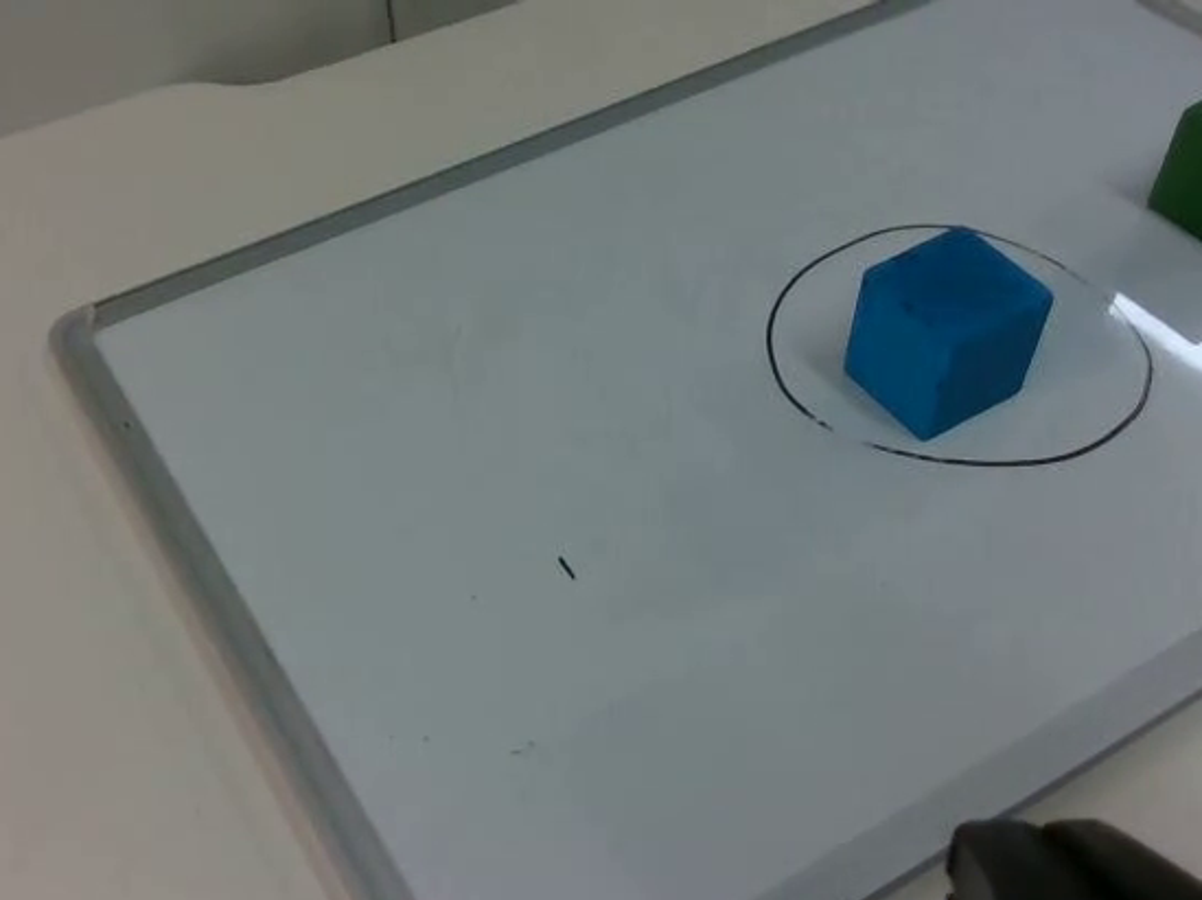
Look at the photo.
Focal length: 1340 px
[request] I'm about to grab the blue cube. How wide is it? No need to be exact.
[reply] roughly 8 cm
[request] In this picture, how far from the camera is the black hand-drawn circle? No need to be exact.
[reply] 58 cm, roughly.
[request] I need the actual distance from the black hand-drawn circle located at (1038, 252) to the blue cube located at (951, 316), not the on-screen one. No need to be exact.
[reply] I'd say 13 cm.
